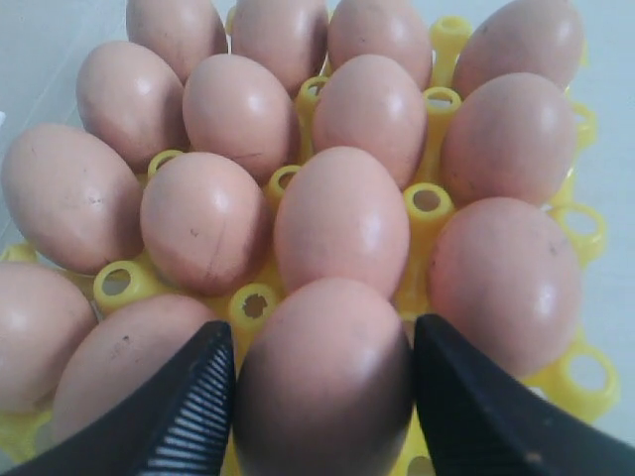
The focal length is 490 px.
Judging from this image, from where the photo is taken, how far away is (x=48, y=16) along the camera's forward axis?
25.1 centimetres

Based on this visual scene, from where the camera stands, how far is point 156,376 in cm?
9.1

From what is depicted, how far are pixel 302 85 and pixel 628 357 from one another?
0.541ft

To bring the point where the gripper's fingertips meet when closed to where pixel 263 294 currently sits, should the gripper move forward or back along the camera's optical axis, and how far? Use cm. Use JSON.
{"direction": "forward", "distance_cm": 3.6}

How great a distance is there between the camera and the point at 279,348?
10.8 centimetres

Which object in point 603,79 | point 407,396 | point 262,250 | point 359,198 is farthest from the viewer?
point 603,79

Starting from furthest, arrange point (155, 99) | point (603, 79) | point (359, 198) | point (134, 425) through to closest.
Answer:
point (603, 79) → point (155, 99) → point (359, 198) → point (134, 425)

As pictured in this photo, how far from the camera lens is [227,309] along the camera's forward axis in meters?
0.157

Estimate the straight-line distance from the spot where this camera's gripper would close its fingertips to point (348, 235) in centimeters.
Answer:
3.7

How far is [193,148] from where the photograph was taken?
0.200m

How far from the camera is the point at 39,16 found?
0.800 ft

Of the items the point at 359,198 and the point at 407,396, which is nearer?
the point at 407,396

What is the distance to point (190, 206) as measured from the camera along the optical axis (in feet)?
0.489

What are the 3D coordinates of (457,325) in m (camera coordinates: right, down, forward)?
(0.041, 0.031, 0.141)

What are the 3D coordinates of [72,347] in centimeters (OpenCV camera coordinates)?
(-7.3, 3.8, 14.8)

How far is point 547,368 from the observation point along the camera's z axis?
13.8 cm

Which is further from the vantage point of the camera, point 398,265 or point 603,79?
point 603,79

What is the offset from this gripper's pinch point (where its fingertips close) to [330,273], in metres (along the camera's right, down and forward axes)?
(0.003, -0.018, 0.022)

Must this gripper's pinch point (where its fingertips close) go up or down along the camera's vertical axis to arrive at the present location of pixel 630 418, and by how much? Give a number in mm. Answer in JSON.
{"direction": "down", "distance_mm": 36}

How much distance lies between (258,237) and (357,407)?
74 mm

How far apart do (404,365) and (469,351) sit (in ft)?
0.061

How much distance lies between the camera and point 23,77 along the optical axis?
236mm

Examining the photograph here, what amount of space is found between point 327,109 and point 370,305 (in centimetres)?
8.1

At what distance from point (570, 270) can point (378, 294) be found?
0.053 meters

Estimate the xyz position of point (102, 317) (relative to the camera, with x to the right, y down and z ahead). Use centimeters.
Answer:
(-7.1, 3.3, 16.3)

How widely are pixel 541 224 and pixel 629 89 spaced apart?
163 millimetres
